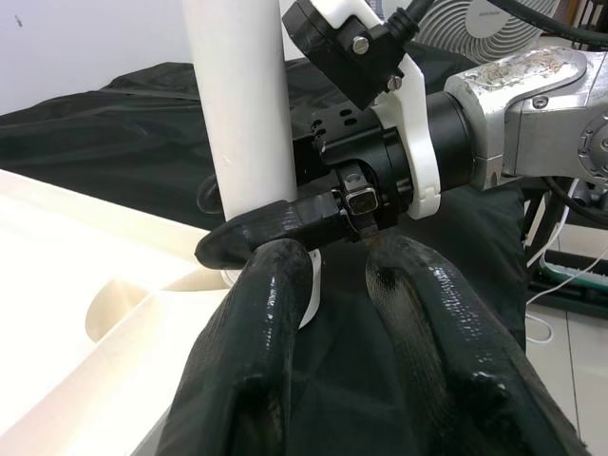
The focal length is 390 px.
**Question:** How far off is pixel (448, 263) from whoever took this picture?
**Answer:** Somewhere near 78 mm.

**Question:** which is nearer, pixel (127, 148) or pixel (532, 104)
**Answer:** Pixel (532, 104) is the nearer one.

**Question:** How far is pixel (532, 104) located from pixel (448, 263)?
**Answer:** approx 127 mm

**Question:** quick check: pixel (382, 196) or pixel (431, 275) closer to cam?
**Answer:** Pixel (431, 275), I think.

